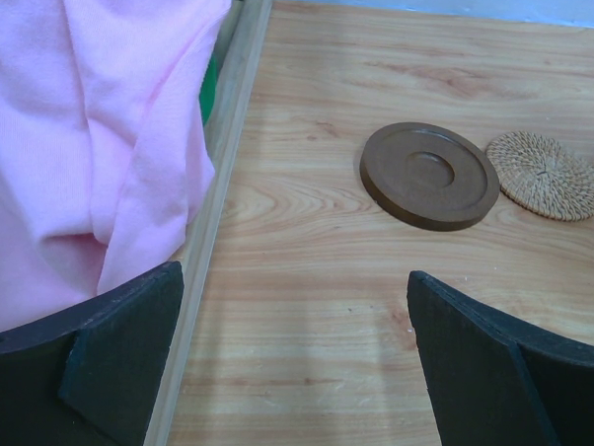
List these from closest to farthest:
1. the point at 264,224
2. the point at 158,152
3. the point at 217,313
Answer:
the point at 158,152 → the point at 217,313 → the point at 264,224

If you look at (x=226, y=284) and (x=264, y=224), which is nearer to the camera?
(x=226, y=284)

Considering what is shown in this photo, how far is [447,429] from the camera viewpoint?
0.108 meters

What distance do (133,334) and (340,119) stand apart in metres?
0.285

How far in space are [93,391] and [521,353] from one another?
0.091 m

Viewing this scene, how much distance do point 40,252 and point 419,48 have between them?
0.422 meters

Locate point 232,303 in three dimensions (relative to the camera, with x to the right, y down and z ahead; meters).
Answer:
(-0.039, 0.049, 0.234)

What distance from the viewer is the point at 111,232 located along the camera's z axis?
17.5 cm

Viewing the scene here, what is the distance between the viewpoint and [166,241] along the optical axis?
0.591ft

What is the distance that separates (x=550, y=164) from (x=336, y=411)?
278mm

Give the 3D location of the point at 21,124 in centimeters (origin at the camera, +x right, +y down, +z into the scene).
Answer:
(-12.4, -4.4, 17.2)

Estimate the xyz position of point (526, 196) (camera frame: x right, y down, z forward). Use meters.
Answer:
(0.182, -0.021, 0.304)

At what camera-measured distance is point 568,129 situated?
1.220 feet

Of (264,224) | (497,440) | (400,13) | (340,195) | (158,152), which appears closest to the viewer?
(497,440)

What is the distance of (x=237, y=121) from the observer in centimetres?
30.0

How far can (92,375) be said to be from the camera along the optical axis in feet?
0.276

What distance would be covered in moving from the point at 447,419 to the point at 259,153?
24.6 centimetres

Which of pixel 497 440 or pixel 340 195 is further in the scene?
pixel 340 195

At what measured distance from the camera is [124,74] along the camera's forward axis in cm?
16.3

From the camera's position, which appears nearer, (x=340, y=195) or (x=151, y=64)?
(x=151, y=64)

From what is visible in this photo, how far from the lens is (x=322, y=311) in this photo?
9.31 inches

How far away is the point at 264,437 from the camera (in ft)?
0.629
